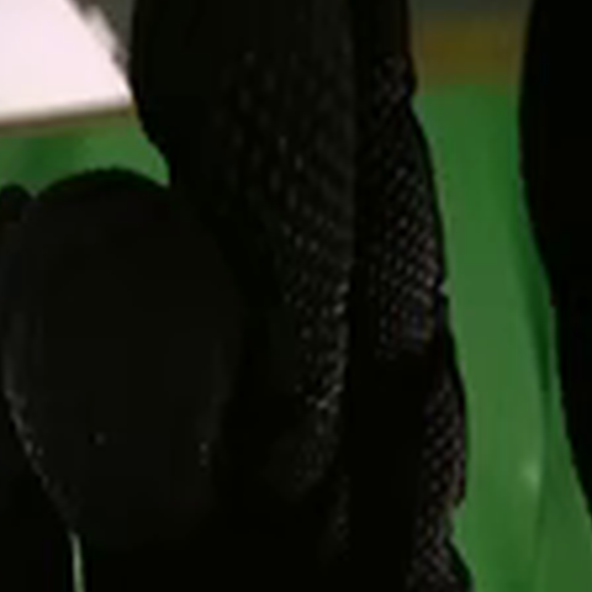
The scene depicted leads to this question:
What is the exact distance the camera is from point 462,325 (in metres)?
1.346

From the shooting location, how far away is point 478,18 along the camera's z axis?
0.322 meters

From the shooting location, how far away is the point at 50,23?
0.846 ft

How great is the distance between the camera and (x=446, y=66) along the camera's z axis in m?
0.387

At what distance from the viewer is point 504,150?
1.328 meters

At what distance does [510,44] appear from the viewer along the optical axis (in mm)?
358

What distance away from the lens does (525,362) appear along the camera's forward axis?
4.418 feet
